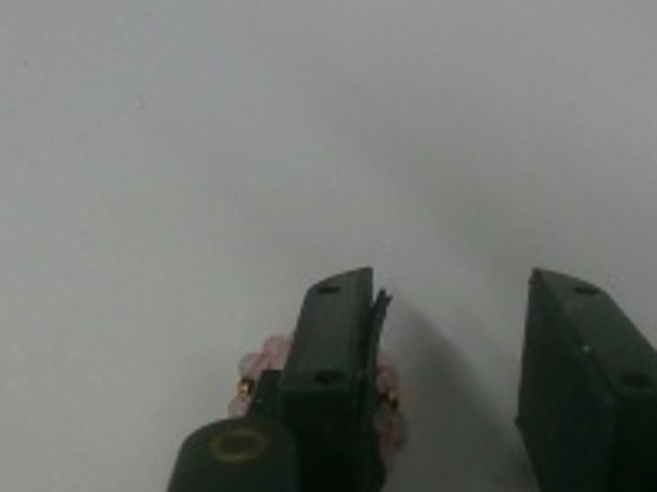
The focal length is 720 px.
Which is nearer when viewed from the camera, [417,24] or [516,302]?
[516,302]

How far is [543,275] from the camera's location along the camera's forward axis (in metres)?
0.09

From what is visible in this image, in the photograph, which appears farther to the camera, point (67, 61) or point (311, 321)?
point (67, 61)

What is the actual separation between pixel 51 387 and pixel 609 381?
0.299ft

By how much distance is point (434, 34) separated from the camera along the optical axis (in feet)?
0.50

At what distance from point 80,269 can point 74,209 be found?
1.3cm

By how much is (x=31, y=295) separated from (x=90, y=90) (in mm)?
47

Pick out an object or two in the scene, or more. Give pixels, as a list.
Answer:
- beads (262, 358)

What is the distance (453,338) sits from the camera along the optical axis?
0.12 meters

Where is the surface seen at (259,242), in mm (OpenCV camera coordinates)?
(-12, 0, 131)

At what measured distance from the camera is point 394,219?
13.0 cm

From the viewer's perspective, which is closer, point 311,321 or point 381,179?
point 311,321

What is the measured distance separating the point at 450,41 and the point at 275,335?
7.4 centimetres

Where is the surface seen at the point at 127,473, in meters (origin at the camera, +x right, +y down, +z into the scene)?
(-0.031, 0.036, 0.112)

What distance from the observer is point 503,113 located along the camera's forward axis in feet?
0.46

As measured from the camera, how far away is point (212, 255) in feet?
0.43

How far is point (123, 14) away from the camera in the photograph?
0.17 meters

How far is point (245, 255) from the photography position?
0.13 metres
